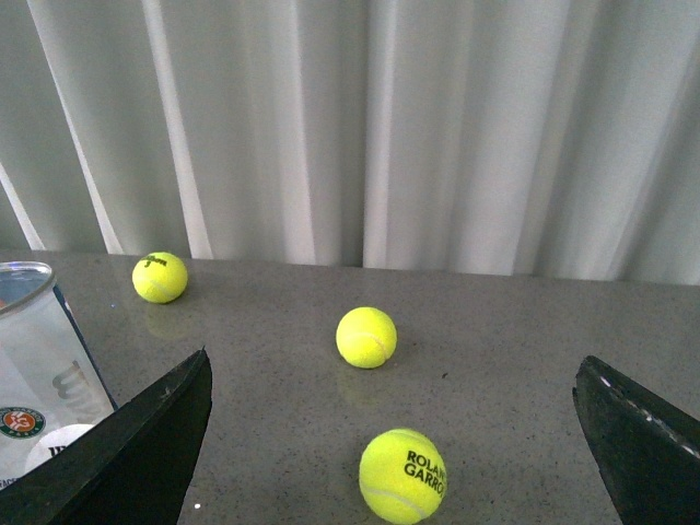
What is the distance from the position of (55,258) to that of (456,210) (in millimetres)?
651

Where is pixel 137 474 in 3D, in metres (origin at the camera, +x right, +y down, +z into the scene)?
(-0.036, 0.034, 0.072)

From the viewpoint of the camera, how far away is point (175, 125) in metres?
0.581

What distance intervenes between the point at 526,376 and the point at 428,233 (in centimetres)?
26.7

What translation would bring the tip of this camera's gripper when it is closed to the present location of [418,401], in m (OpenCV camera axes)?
(0.063, 0.117, 0.352)

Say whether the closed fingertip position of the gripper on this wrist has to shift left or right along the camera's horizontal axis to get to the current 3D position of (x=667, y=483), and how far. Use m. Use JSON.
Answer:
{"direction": "right", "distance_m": 0.047}

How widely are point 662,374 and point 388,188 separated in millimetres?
402

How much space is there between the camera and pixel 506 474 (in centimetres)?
38.2

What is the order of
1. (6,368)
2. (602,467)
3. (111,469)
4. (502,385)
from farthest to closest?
(502,385)
(6,368)
(602,467)
(111,469)

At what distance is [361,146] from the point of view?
61.9 cm

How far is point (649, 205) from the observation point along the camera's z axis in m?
0.633

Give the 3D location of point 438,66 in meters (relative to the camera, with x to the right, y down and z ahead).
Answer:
(0.109, -0.252, 0.541)

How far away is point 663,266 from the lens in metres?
0.682

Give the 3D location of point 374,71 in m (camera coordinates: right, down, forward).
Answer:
(0.030, -0.247, 0.546)

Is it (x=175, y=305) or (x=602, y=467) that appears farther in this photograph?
(x=175, y=305)

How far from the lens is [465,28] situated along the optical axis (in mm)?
521

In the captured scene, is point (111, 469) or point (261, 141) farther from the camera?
point (261, 141)

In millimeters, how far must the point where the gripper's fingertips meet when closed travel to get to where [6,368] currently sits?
225

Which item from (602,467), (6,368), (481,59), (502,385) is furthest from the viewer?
(481,59)

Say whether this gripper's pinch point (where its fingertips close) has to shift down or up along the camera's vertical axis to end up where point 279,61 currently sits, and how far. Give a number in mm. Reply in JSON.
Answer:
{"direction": "up", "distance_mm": 281}

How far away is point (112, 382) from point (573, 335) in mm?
553

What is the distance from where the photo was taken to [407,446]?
1.078ft

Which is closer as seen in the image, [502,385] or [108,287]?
[502,385]

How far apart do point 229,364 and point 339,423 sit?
153mm

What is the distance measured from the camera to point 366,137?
599 mm

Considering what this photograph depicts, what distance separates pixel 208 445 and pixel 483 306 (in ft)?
1.288

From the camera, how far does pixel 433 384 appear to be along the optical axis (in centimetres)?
47.4
